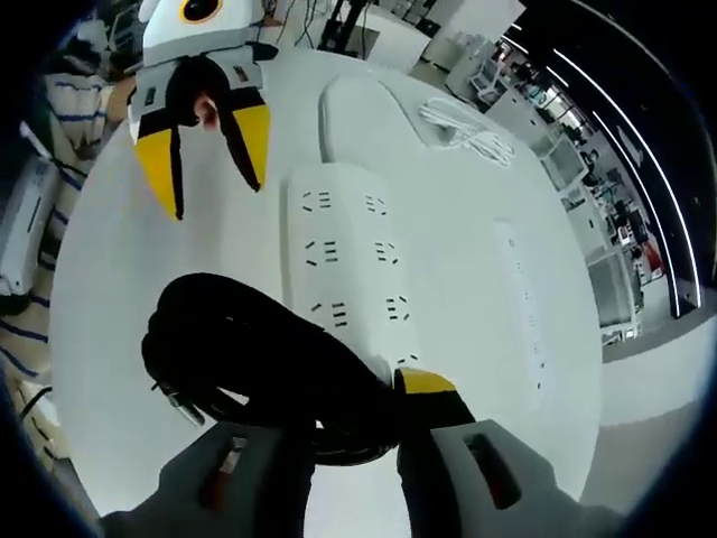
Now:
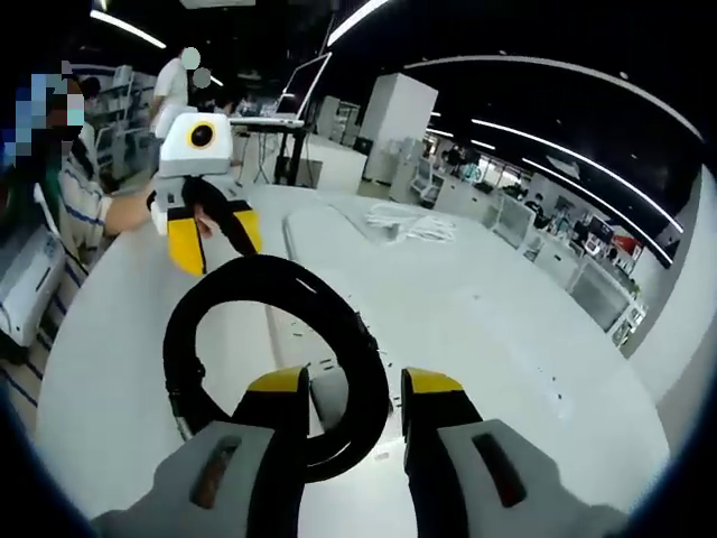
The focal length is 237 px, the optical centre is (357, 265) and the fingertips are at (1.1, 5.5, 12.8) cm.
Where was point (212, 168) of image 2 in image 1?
[219, 43]
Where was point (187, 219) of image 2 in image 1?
[161, 131]
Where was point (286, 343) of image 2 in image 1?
[297, 272]
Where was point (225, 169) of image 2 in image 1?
[241, 41]
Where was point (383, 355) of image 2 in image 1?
[402, 305]
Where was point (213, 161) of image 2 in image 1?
[221, 35]
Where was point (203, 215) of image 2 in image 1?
[207, 99]
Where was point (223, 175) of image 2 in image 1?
[236, 49]
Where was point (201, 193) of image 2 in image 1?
[199, 78]
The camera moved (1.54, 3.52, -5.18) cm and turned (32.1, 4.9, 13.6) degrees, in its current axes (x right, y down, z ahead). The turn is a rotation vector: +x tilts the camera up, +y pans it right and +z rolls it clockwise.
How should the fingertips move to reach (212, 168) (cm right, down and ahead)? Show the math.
Match in image 1: (219, 43)
Lens distortion: too large to triangulate
Estimated depth ≈ 18.4 cm
Right of the camera ≈ -14.0 cm
Down from the camera ≈ -9.3 cm
From the fingertips = (right, down, depth) - fingertips = (-14.0, -9.3, 18.4) - (1.1, 5.5, 12.8) = (-15.1, -14.8, 5.6) cm
Between the fingers? no
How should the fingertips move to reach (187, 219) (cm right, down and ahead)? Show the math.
Match in image 1: (161, 131)
Lens distortion: too large to triangulate
Estimated depth ≈ 13.5 cm
Right of the camera ≈ -12.1 cm
Down from the camera ≈ -3.3 cm
From the fingertips = (right, down, depth) - fingertips = (-12.1, -3.3, 13.5) - (1.1, 5.5, 12.8) = (-13.2, -8.8, 0.7) cm
Between the fingers? no
